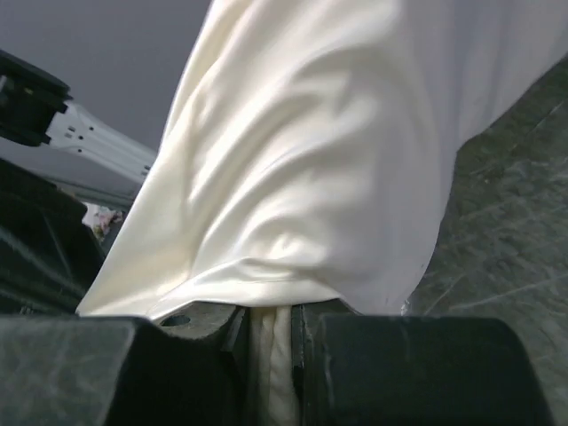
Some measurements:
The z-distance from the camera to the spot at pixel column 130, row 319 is 1.3 in.
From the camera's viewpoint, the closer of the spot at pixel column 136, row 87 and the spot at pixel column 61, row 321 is the spot at pixel column 61, row 321.
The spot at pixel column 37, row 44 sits 22.4 in from the camera.
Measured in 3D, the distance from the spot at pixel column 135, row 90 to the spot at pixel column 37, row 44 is 6.8 in.
